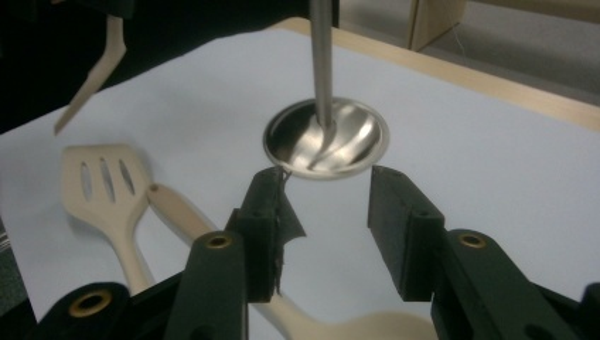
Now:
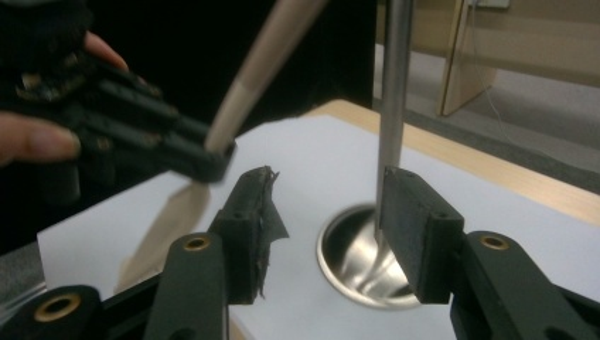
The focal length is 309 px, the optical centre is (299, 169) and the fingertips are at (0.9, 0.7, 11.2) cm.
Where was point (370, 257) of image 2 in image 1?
[316, 144]
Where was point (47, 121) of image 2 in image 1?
out of view
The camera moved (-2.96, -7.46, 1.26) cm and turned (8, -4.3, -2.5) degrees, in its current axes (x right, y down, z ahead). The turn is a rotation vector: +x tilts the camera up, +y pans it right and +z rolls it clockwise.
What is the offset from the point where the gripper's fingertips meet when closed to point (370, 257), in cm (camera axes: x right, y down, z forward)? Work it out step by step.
Same point in image 1: (316, 144)
Lens distortion: small
Corrected for the turn = (316, 144) rotated by (-8, 4.3, 2.5) degrees = (340, 188)
Parallax in y = 188 - 257 = -69 px
Pixels from centre = 188 - 169 = 19 px
Depth = (focal length * move down - pixels from centre * move ahead) / parallax = (309 * (-7.46) - 19 * 1.26) / (-69) = (-2305.14 - 23.94) / (-69) = -2329.08 / (-69) = 33.8 cm
Right of the camera = (x - centre x) * depth / focal length = (370 - 299) * 33.8 / 309 = 7.8 cm
Down from the camera = (y - centre y) * depth / focal length = (257 - 169) * 33.8 / 309 = 9.6 cm
Offset = (right, down, depth) - fingertips = (7.8, 9.6, 33.8) - (0.9, 0.7, 11.2) = (6.9, 8.9, 22.6) cm
Between the fingers? no
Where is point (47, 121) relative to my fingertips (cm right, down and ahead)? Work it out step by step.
Same point in image 1: out of view, so can't triangulate
Depth ~ 15.7 cm
Right of the camera ~ -13.0 cm
Down from the camera ~ -2.5 cm
Offset = (right, down, depth) - fingertips = (-13.0, -2.5, 15.7) - (0.9, 0.7, 11.2) = (-13.9, -3.2, 4.5) cm
Between the fingers? no
